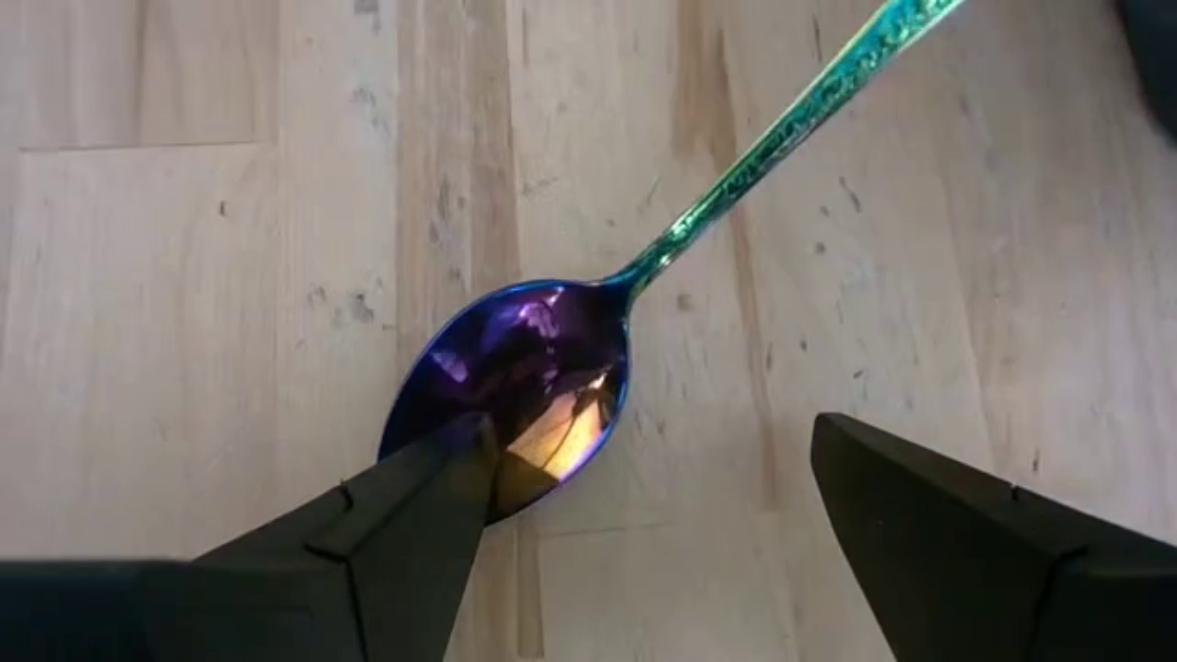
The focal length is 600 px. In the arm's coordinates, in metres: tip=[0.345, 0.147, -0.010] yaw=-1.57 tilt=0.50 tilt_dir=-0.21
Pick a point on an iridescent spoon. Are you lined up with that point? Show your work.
Iridescent spoon: at (525, 390)
Spot straight below the gripper: (638, 434)
Gap right in the picture ≈ -0.023 m
Gap up in the picture ≈ 0.008 m
Picture right, in the arm's axes = (cos(yaw), sin(yaw)) = (cos(-1.57), sin(-1.57)) = (0.001, -1.000)
Picture up, in the arm's axes = (-sin(yaw), cos(yaw)) = (1.000, 0.001)
Move = gap right · picture right + gap up · picture up = -0.023 · (0.001, -1.000) + 0.008 · (1.000, 0.001) = (0.008, 0.023) m
New position = tip + move = (0.345, 0.147) + (0.008, 0.023) = (0.353, 0.170) m
Length of the move = √(0.008² + 0.023²) = 0.024 m
Lined up (within 0.02 m)? 0.024 ≥ 0.02, so no
